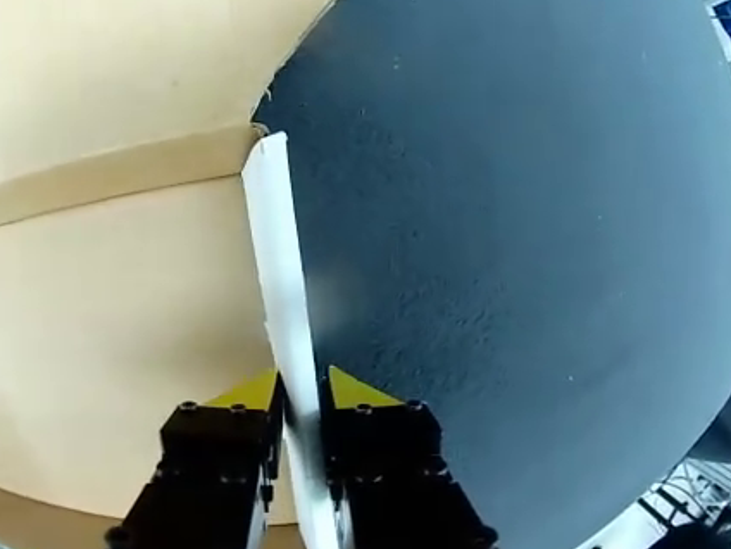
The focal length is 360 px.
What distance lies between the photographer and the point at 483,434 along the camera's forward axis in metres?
0.132

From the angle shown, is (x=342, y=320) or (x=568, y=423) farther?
(x=568, y=423)

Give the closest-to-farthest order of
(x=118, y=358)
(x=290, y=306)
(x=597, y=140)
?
(x=290, y=306) < (x=118, y=358) < (x=597, y=140)

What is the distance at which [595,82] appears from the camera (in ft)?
0.404

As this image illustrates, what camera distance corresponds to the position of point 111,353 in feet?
0.343

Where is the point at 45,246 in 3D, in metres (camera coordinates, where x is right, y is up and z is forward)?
(-0.113, 0.008, 0.092)

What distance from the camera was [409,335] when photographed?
0.119m

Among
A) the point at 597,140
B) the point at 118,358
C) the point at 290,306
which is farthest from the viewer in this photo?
the point at 597,140

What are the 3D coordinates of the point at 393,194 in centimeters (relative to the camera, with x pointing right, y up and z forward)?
(0.9, 2.5, 11.2)

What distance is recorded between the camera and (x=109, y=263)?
0.100 m

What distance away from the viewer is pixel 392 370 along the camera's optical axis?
0.392ft

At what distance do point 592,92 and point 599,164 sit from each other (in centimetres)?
3.3

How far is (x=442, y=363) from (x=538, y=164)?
0.261 ft

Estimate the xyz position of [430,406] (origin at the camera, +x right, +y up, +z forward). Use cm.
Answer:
(2.4, -4.8, 12.5)

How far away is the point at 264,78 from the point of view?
3.89 inches

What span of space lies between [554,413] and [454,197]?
106 millimetres

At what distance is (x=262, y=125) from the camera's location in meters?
0.101

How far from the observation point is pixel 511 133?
0.384 ft

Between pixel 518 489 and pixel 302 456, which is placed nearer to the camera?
pixel 302 456

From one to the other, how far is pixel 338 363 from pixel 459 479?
0.258 feet

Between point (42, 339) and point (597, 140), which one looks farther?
point (597, 140)
